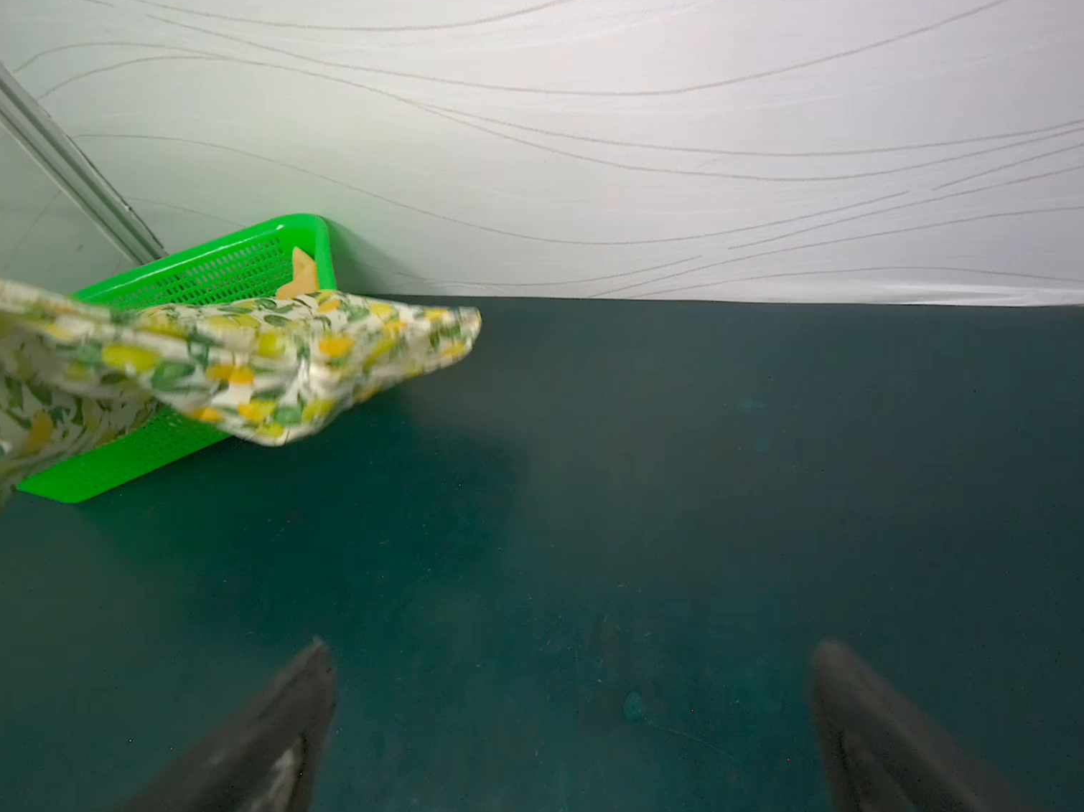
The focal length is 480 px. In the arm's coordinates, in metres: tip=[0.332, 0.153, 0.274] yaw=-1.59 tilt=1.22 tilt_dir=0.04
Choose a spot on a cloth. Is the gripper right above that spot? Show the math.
Cloth: at (11, 378)
Going straight down, the gripper lands at: (630, 809)
Offset right in the picture: about -0.249 m
Offset up in the picture: about 0.127 m
Picture right, in the arm's axes = (cos(yaw), sin(yaw)) = (cos(-1.59), sin(-1.59)) = (-0.019, -1.000)
Picture up, in the arm's axes = (-sin(yaw), cos(yaw)) = (1.000, -0.019)
Move = offset right * picture right + offset up * picture up = -0.249 * (-0.019, -1.000) + 0.127 * (1.000, -0.019) = (0.132, 0.247) m
New position = tip + move = (0.332, 0.153) + (0.132, 0.247) = (0.464, 0.400) m
Length of the move = sqrt(0.132^2 + 0.247^2) = 0.280 m
Lined up (within 0.02 m)? 0.280 >= 0.02, so no
